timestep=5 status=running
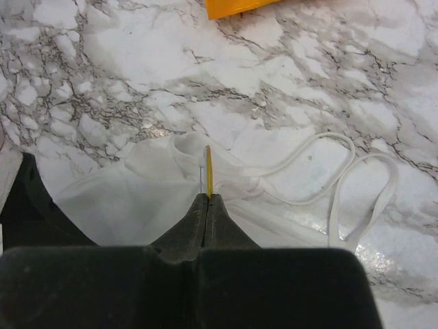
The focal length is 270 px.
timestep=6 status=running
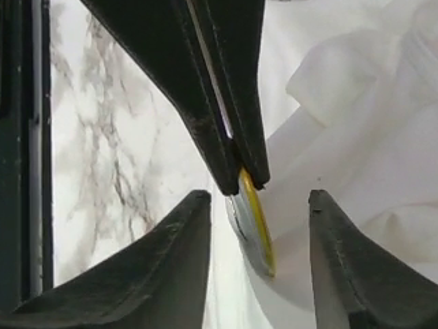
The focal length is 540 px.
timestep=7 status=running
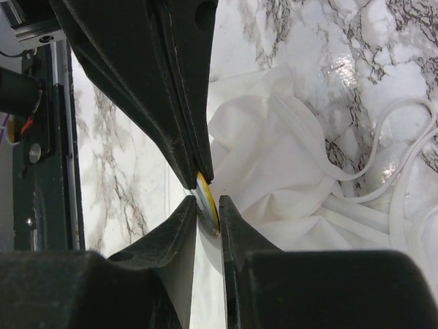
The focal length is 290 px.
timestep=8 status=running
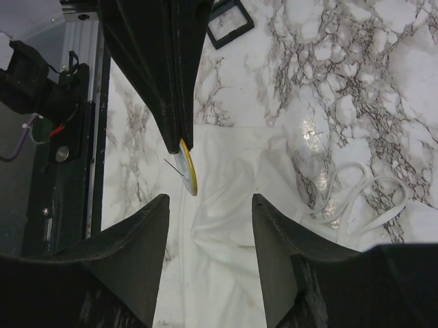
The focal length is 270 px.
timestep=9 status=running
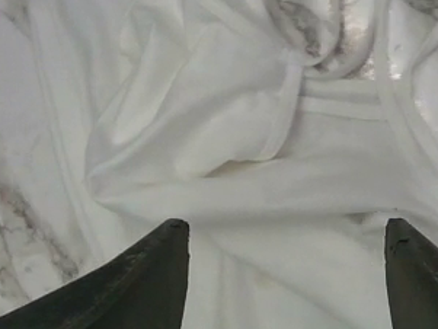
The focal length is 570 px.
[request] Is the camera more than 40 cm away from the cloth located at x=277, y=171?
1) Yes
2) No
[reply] 2)
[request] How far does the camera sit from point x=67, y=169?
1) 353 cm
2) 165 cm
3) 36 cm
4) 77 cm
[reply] 3)
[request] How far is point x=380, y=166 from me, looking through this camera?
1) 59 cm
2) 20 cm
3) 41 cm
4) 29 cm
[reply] 4)
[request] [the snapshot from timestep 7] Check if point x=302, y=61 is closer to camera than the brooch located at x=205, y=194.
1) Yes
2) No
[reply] 2)
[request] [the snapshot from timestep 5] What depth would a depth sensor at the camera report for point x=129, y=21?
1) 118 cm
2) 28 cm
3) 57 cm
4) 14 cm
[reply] 2)
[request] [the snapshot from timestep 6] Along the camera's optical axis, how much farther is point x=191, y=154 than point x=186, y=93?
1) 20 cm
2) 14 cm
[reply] 1)
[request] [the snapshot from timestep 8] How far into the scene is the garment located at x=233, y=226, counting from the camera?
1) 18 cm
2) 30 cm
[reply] 2)
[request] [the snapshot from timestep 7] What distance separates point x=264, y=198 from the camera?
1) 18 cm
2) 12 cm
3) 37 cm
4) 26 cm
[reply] 1)
